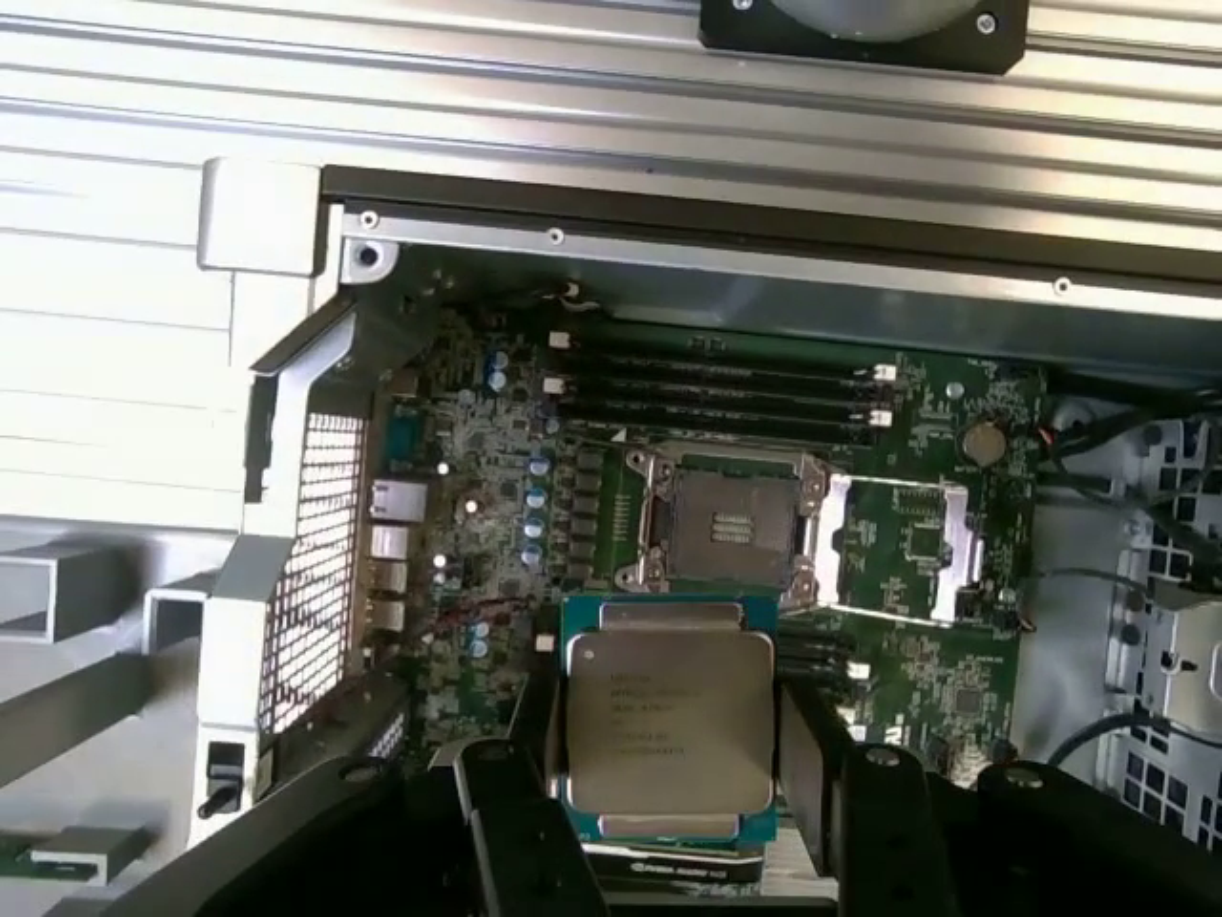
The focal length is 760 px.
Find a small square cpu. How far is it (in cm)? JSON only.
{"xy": [669, 677], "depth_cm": 15.6}
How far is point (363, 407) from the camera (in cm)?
31.2
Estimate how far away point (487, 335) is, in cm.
34.9
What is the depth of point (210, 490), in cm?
37.4
